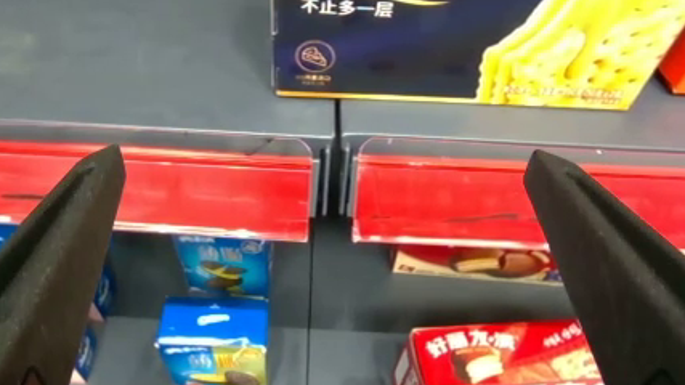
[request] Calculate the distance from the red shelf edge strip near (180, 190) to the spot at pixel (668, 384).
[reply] 0.195 m
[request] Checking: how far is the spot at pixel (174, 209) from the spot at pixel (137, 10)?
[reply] 0.120 m
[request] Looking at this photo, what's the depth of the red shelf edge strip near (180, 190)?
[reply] 0.233 m
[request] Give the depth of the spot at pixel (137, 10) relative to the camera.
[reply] 0.275 m
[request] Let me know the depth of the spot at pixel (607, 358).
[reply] 0.099 m
